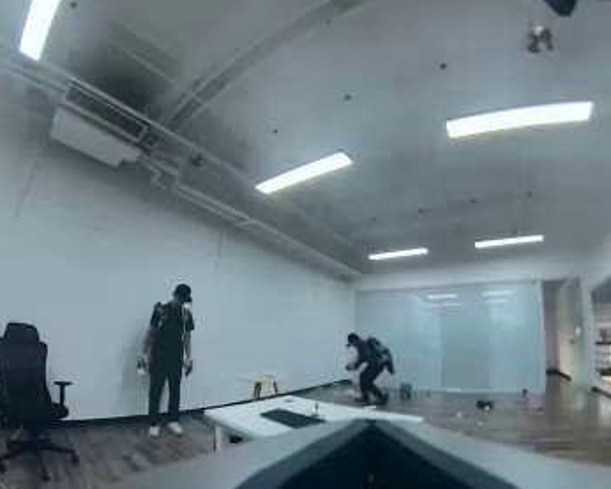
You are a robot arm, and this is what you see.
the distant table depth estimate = 105 centimeters
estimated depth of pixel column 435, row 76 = 224 centimeters
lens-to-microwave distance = Not in this picture
